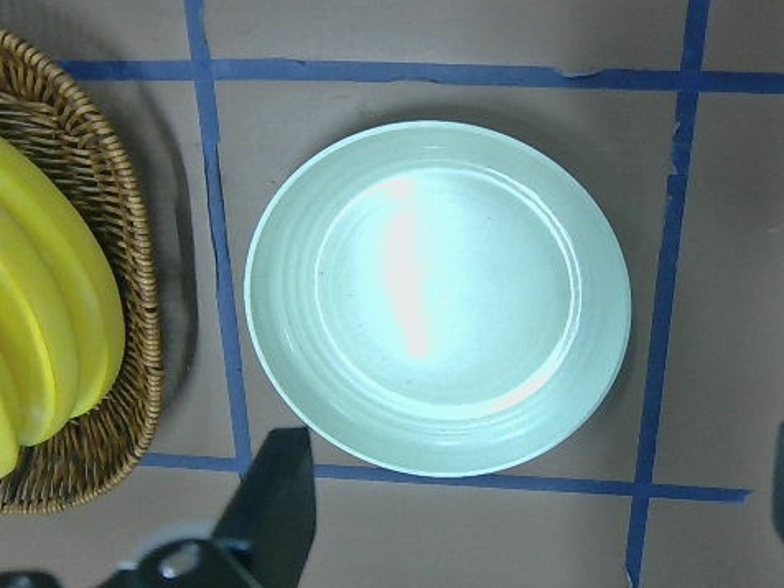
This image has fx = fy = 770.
Which way do we move the plate at <438, 292> to line it up with the gripper, right or left in the photo? Right.
right or left: which way should the basket at <4, 84> be moved, in this photo, to come into line with the gripper? Right.
Toward the basket at <4, 84>, does the plate at <438, 292> need to move up or down in the image? Up.
